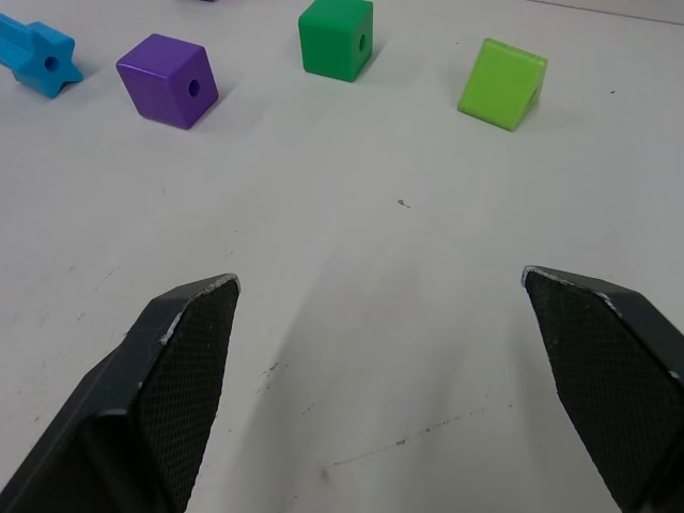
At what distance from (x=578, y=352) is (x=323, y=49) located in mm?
178

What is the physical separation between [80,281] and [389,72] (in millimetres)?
169

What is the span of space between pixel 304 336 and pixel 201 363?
0.058 meters

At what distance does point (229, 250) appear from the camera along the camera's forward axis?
6.01 inches

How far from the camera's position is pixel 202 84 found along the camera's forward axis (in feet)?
0.629

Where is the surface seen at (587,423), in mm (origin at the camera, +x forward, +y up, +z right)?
(78, -32, 47)

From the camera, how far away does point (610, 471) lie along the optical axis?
0.235ft

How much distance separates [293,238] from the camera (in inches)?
6.11

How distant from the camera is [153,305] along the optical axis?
0.074 m

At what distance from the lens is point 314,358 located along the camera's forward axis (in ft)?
0.423

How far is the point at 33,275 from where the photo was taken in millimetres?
149

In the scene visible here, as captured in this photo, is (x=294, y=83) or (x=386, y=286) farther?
(x=294, y=83)

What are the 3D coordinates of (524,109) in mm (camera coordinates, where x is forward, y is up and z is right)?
(180, 62, 79)

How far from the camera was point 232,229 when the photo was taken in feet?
0.519

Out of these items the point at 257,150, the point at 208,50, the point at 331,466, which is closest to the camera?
the point at 331,466

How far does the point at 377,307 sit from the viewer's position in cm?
13.8

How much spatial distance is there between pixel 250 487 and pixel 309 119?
15.0cm

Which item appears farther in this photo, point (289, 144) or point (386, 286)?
point (289, 144)

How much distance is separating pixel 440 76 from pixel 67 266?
186 mm

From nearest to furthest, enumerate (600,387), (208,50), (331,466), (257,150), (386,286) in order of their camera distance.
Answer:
(600,387), (331,466), (386,286), (257,150), (208,50)

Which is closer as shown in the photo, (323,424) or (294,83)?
(323,424)

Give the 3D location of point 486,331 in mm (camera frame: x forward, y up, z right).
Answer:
(131, -25, 45)

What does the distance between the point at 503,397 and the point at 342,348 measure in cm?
4.9
